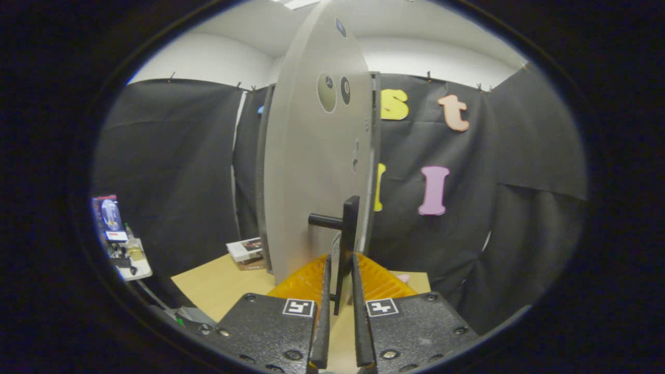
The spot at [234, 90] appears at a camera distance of 90 cm.
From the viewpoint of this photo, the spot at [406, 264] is 84 cm away.
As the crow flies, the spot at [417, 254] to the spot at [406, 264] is 10 cm.
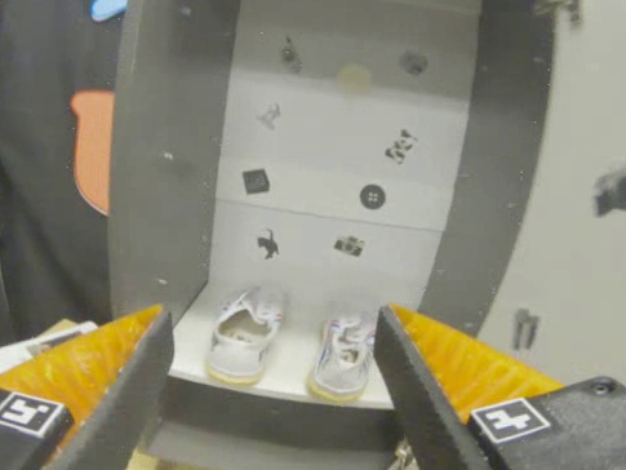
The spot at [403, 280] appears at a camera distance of 66 cm.
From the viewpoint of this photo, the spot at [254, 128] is 59 cm away.
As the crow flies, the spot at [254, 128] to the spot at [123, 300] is 35 cm.
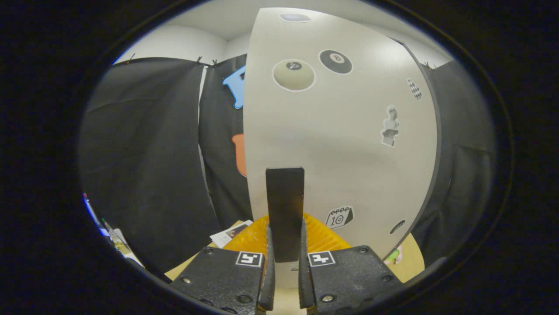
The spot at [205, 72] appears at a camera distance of 76 cm.
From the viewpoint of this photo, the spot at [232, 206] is 84 cm away.
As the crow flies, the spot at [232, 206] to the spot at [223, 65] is 114 cm.
